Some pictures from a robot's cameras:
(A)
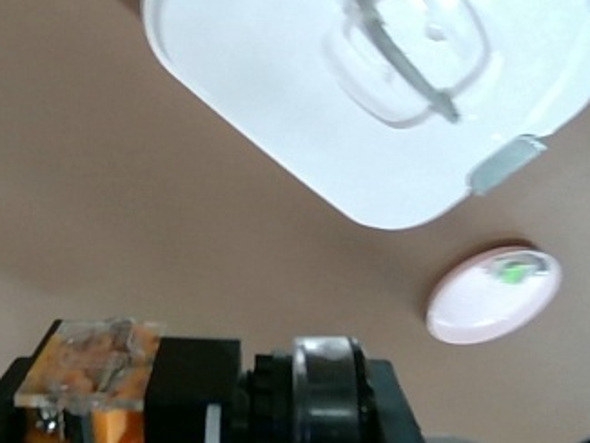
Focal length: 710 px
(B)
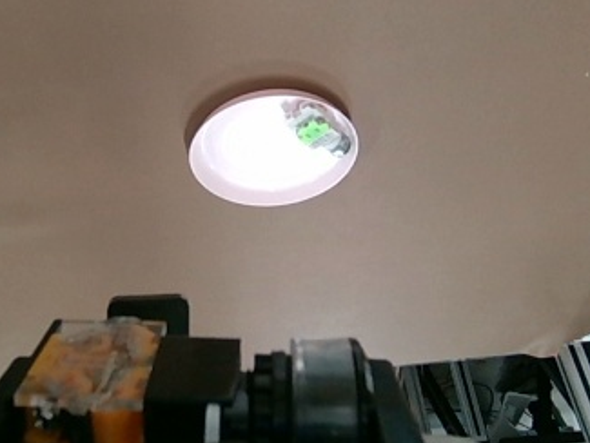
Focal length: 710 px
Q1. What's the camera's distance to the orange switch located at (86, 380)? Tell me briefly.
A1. That's 13.2 centimeters.

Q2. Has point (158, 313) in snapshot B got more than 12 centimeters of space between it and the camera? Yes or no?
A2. yes

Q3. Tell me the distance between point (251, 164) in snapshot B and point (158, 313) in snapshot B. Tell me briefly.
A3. approx 55.4 centimeters

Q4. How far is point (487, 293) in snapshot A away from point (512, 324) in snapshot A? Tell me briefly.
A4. Straight line: 8.7 centimeters.

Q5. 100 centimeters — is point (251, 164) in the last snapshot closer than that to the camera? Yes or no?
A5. yes

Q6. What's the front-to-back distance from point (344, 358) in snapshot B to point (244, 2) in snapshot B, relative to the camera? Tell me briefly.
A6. 46.3 centimeters, approximately.

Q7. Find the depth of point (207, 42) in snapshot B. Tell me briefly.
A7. That's 64.1 centimeters.

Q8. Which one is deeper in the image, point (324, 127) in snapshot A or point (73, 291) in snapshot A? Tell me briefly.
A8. Point (73, 291) in snapshot A is further.

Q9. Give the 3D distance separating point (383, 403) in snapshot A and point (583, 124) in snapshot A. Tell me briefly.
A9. Estimated: 74.5 centimeters.

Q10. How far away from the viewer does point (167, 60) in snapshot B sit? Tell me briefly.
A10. About 65.3 centimeters from the camera.

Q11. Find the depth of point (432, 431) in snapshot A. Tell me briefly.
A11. 122.2 centimeters, roughly.

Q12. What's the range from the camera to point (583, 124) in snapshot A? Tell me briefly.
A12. Point (583, 124) in snapshot A sits about 80.4 centimeters away.

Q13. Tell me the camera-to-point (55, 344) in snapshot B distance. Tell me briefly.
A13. The depth is 14.3 centimeters.

